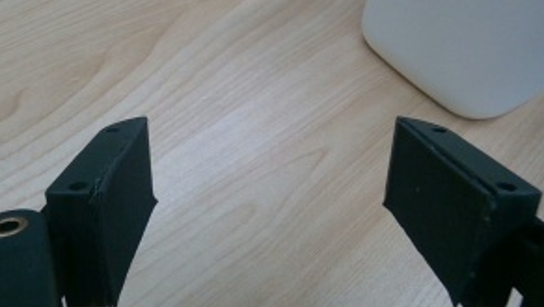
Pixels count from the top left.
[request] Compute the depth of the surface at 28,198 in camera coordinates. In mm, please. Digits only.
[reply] 173
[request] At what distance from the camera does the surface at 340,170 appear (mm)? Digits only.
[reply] 201
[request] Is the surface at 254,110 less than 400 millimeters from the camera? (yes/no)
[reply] yes
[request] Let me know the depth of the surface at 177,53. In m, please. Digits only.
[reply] 0.237
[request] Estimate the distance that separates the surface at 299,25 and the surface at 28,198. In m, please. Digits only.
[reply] 0.188
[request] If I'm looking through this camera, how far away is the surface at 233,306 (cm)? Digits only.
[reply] 15.9
